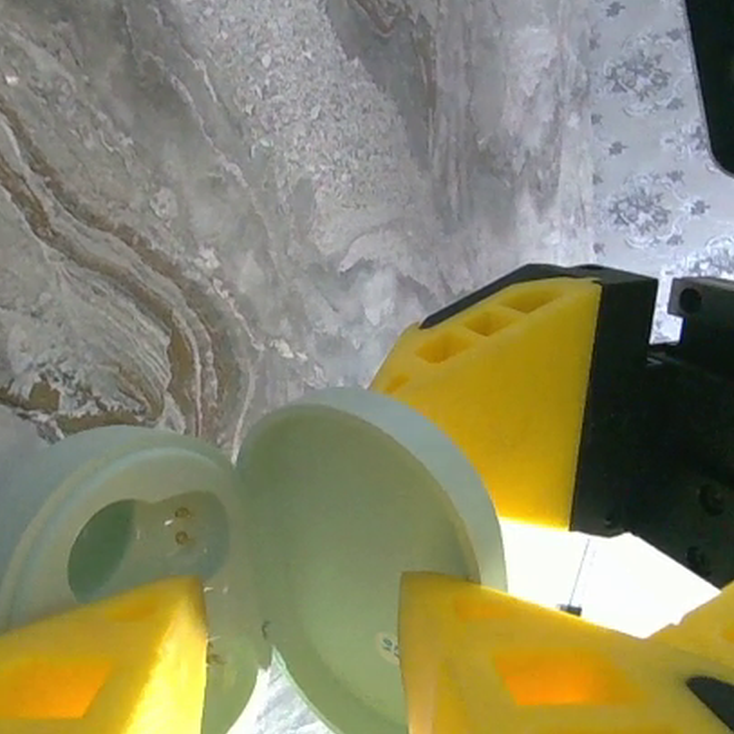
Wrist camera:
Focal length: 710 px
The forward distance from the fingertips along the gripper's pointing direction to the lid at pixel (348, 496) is 11 mm.
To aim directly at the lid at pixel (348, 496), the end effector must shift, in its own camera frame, up.
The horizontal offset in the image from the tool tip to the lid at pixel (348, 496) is 7 mm to the right.
